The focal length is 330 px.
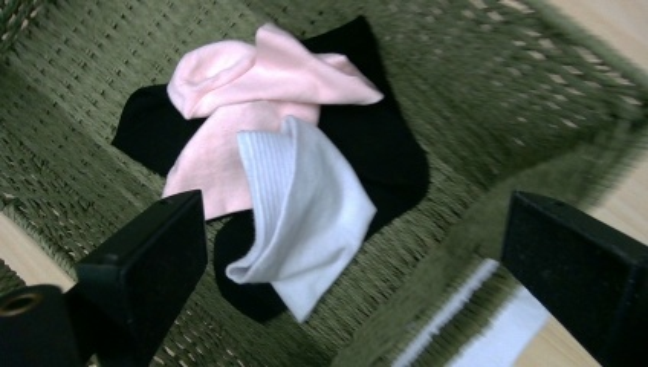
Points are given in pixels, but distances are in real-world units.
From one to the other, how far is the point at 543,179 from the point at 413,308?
0.103 meters

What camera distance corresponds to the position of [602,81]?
0.465ft

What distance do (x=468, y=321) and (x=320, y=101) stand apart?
163 mm

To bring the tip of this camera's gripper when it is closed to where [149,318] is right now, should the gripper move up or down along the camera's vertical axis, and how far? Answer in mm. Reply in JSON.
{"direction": "down", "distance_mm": 21}

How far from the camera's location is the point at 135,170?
0.889ft

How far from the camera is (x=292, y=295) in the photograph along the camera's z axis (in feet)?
0.785

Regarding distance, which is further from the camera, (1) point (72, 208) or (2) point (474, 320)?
(1) point (72, 208)

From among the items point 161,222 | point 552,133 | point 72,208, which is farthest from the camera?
point 72,208

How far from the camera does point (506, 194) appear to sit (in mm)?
203

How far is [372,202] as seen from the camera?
0.244m

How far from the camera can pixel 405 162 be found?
0.244m

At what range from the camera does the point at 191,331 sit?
0.777 ft

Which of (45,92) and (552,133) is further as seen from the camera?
(45,92)

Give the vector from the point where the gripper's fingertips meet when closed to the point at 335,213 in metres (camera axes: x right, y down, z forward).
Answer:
(0.000, 0.015, 0.123)

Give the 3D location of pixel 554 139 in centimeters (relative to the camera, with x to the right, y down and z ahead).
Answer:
(13.6, -2.6, 19.5)

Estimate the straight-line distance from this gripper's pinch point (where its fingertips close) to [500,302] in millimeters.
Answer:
82

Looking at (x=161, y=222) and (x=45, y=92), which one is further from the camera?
(x=45, y=92)

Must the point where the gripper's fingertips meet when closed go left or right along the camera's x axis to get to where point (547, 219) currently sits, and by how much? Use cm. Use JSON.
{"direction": "right", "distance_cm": 4.4}

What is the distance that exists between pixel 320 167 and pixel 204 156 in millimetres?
81

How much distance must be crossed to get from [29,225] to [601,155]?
314 mm

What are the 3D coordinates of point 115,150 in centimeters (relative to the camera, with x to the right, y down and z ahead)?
(-17.2, -2.7, 27.3)

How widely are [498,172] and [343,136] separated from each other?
0.118m

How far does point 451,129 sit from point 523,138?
0.159 feet

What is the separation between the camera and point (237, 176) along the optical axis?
0.244 m

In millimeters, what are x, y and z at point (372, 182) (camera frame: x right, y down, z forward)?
(36, 0, 244)

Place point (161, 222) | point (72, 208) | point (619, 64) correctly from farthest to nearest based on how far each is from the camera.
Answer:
point (72, 208), point (619, 64), point (161, 222)

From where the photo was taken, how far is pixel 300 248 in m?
0.227
